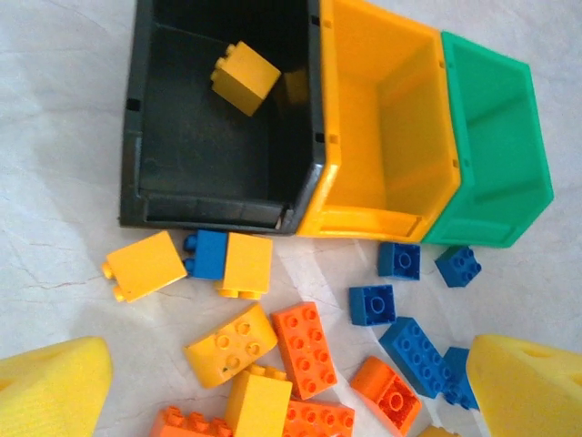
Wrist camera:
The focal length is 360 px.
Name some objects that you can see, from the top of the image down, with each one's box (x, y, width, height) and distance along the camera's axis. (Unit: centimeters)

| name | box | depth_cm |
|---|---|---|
| yellow plastic bin | [298, 0, 162, 242] | 33.9 |
| black plastic bin | [119, 0, 207, 234] | 27.3 |
| green plastic bin | [424, 32, 130, 216] | 36.0 |
| yellow toy block | [211, 41, 69, 75] | 27.0 |
| blue toy block | [184, 230, 43, 50] | 23.6 |
| yellow toy block | [102, 231, 85, 71] | 21.7 |
| yellow toy block | [215, 233, 58, 67] | 24.6 |
| blue toy block | [377, 242, 43, 38] | 31.2 |
| blue toy block | [436, 247, 46, 41] | 33.9 |
| blue toy block | [349, 285, 47, 41] | 29.1 |
| orange toy block | [271, 302, 66, 98] | 25.9 |
| yellow toy block | [185, 303, 92, 86] | 23.9 |
| blue toy block | [379, 317, 73, 82] | 29.9 |
| blue toy block | [444, 347, 35, 63] | 30.6 |
| orange toy block | [350, 357, 72, 80] | 28.2 |
| yellow toy block | [225, 365, 67, 72] | 22.9 |
| orange toy block | [283, 400, 72, 37] | 24.9 |

